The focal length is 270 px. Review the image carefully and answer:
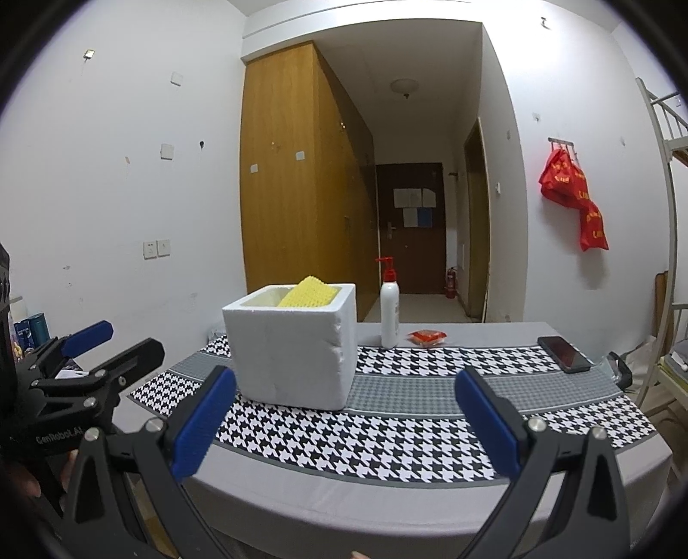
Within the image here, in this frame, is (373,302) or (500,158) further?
(373,302)

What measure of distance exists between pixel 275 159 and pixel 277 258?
0.684 meters

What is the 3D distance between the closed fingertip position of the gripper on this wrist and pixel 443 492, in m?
0.216

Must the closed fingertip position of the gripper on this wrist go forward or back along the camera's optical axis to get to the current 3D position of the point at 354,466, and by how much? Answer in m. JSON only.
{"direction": "forward", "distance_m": 0.130}

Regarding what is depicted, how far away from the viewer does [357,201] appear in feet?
8.752

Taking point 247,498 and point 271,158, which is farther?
point 271,158

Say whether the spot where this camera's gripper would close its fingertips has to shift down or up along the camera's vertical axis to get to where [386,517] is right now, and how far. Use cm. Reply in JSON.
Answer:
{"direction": "down", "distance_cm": 18.2}

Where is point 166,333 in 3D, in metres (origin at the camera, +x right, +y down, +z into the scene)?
(-0.934, 0.214, 1.138)

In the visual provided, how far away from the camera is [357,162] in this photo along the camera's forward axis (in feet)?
8.775

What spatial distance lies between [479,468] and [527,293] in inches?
54.26

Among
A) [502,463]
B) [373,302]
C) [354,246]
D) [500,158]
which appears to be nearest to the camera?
[502,463]

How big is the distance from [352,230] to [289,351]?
2227 millimetres

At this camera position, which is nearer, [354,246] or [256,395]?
[256,395]

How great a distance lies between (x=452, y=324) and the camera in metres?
0.684

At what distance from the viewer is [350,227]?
243.0cm

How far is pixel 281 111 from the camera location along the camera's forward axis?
148.4 cm

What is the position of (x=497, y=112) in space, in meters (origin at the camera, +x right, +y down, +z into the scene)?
(1.062, -1.252, 1.277)

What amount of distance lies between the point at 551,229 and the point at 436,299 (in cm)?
267.1

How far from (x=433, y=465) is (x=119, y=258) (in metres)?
1.320

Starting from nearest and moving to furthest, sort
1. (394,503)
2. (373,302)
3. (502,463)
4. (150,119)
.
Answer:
(502,463)
(394,503)
(150,119)
(373,302)

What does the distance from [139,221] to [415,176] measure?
371.1cm

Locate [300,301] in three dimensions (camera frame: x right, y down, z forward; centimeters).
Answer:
(-7.5, 1.5, 44.1)

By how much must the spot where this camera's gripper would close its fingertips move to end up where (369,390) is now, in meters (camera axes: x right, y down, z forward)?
(0.041, 0.128, 0.293)

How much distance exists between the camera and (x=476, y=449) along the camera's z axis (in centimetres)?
25.6

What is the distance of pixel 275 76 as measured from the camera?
1.419 metres

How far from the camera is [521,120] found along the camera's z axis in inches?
40.18

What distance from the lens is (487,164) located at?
178.7 cm
